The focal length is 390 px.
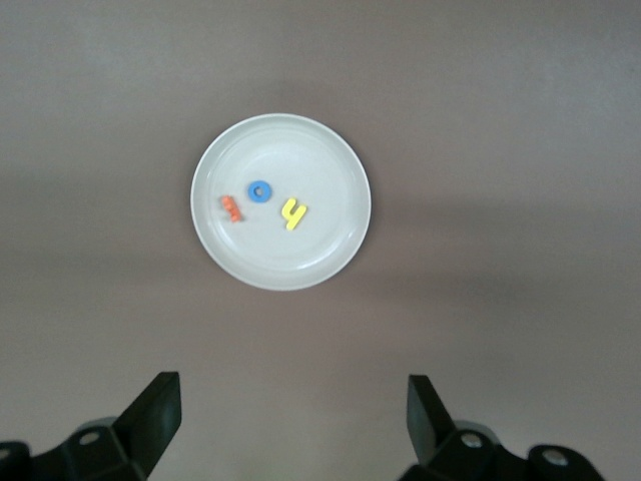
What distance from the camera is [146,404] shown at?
0.405ft

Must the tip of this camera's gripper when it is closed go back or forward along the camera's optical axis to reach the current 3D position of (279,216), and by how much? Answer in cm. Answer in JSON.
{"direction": "forward", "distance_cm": 28.8}

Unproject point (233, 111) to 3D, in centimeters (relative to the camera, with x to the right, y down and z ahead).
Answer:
(-9.7, -14.2, 42.2)

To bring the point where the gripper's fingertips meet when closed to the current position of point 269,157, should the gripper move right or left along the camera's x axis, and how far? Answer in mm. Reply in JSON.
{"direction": "left", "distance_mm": 48}

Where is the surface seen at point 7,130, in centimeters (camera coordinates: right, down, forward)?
(-35.1, -12.4, 42.8)

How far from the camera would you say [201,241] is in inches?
17.20

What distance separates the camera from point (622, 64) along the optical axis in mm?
410

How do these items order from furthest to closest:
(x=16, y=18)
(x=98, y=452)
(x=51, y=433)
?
(x=51, y=433), (x=16, y=18), (x=98, y=452)

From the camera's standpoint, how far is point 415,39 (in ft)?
1.319

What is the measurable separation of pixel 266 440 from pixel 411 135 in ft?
1.493

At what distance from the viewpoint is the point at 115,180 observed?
1.457 ft

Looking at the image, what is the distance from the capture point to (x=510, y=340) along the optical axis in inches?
19.82

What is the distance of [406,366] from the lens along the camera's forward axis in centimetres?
51.4

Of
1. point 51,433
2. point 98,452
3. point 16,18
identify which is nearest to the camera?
point 98,452

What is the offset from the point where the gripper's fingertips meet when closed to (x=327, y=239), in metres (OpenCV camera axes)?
(0.015, -0.062, 0.295)

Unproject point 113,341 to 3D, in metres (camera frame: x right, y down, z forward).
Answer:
(-0.275, 0.130, 0.505)

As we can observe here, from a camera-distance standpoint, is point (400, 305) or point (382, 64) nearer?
point (382, 64)

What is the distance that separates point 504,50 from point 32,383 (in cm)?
71.8

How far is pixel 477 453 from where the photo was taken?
0.099 meters

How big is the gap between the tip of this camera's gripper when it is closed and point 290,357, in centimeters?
36.1

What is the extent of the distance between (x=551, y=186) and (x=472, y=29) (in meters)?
0.197

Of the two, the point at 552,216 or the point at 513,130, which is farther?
the point at 552,216

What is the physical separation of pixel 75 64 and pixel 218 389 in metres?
0.425

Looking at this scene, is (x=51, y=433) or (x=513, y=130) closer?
(x=513, y=130)

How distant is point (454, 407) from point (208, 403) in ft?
1.112

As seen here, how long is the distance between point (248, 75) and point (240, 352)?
13.31 inches

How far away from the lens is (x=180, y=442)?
1.811ft
